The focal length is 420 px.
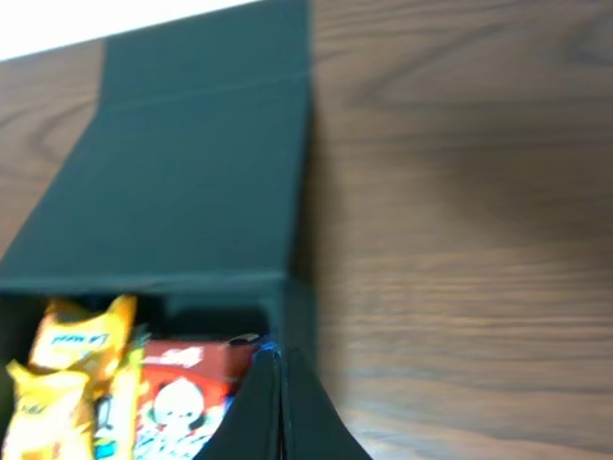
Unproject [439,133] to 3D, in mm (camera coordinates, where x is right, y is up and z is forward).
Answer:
(91, 66, 290)

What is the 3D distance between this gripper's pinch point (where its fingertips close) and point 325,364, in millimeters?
188

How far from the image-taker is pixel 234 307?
0.967 ft

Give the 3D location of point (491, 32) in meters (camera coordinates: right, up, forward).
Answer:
(0.128, 0.138, 0.297)

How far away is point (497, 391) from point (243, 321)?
6.45 inches

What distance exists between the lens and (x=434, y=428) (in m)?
0.253

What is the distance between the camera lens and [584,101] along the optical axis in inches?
10.76

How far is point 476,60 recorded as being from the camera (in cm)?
29.5

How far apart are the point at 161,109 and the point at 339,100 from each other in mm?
151

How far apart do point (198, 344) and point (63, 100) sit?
11.35 inches

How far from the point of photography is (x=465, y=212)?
27.5 centimetres

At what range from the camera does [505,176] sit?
0.274 metres

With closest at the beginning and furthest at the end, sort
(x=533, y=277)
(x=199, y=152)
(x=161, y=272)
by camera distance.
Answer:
1. (x=161, y=272)
2. (x=533, y=277)
3. (x=199, y=152)

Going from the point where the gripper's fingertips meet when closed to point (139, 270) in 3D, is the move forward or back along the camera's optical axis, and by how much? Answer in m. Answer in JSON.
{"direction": "forward", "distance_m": 0.137}

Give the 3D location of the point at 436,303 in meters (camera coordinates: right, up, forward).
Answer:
(0.081, -0.046, 0.267)

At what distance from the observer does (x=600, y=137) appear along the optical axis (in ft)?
0.875

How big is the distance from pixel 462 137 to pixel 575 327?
0.438ft

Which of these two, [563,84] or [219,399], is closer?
[219,399]

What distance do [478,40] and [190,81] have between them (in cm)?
22.5

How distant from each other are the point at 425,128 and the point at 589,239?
0.391 ft

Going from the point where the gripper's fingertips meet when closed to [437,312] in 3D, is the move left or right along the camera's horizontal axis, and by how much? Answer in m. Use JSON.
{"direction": "right", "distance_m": 0.089}

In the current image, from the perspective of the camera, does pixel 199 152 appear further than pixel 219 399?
Yes

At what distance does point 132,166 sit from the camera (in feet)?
0.978

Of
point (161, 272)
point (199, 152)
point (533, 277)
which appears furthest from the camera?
point (199, 152)

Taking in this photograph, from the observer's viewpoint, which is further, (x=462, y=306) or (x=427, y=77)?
(x=427, y=77)

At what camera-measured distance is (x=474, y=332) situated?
259 millimetres

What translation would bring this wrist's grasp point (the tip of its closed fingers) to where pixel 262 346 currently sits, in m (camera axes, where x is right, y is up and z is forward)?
(-0.020, -0.038, 0.161)
